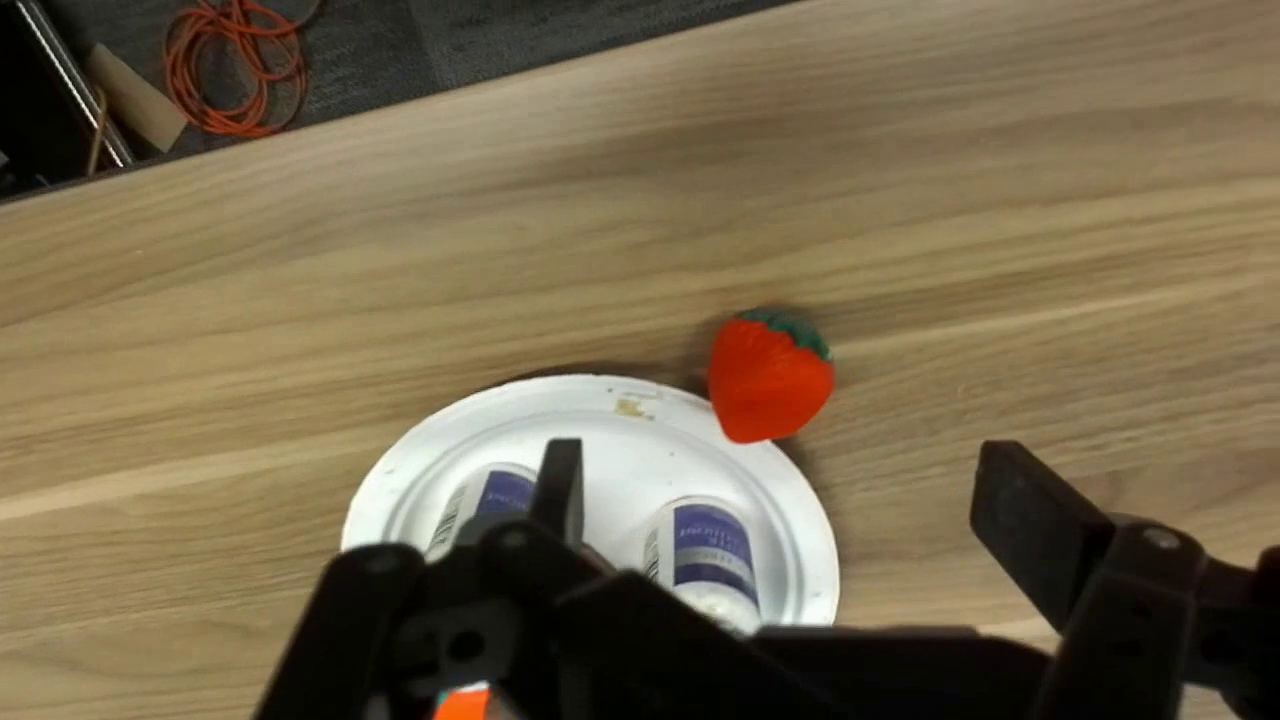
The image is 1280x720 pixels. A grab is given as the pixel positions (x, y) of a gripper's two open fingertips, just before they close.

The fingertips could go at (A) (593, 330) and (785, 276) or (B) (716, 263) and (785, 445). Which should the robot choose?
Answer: B

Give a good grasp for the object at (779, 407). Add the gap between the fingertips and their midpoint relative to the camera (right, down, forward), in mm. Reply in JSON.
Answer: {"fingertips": [[680, 380], [851, 332]], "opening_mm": 67, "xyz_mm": [47, -3, 282]}

